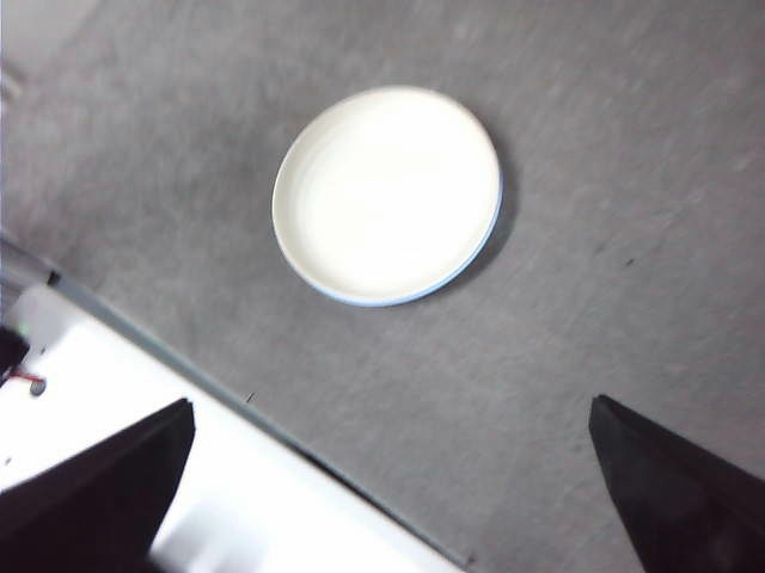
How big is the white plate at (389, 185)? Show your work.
Physical span: about 20.5 cm
Opposite edges: (281, 249), (491, 144)
Span in the image = sqrt((491 - 281)^2 + (249 - 144)^2) = 235 px
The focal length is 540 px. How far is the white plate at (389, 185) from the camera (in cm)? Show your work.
Distance = focal length * physical span / span in the image = 540 * 20.5 / 235 = 47.1 cm
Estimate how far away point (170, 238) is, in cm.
55.1
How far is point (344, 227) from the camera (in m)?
0.491
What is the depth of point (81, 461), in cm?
9.2
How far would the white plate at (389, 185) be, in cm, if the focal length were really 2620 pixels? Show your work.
Distance = focal length * physical span / span in the image = 2620 * 20.5 / 235 = 228.6 cm
